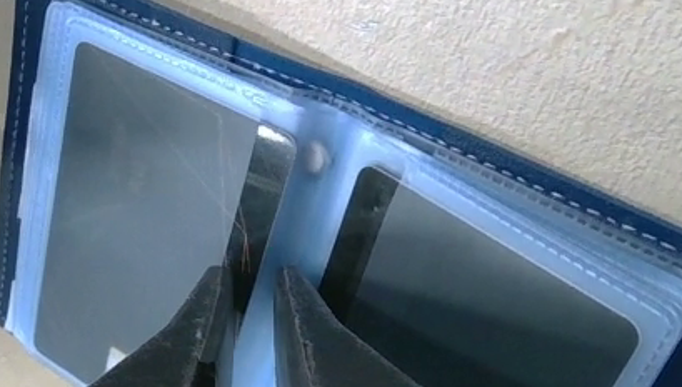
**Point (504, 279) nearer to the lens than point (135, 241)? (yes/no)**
yes

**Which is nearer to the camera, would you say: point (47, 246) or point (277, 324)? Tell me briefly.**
point (277, 324)

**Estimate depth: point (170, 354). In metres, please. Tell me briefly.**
Approximately 0.093 metres.

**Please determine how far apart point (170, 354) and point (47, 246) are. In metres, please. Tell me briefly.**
Roughly 0.095 metres in a straight line.

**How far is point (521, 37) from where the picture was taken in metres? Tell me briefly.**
Estimated at 0.122 metres.

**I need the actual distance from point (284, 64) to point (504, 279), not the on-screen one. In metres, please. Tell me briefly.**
About 0.058 metres apart.

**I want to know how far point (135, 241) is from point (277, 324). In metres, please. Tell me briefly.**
0.045 metres or so.

